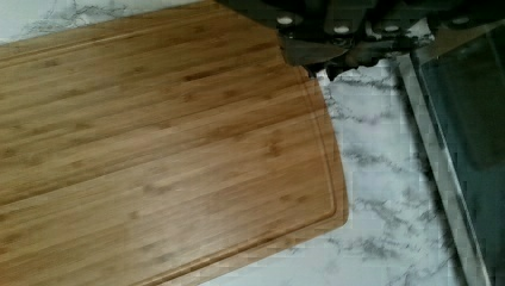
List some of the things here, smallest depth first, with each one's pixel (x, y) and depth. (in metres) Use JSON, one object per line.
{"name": "wooden cutting board", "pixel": [180, 145], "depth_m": 0.396}
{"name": "black glass stove", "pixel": [455, 86], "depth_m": 0.440}

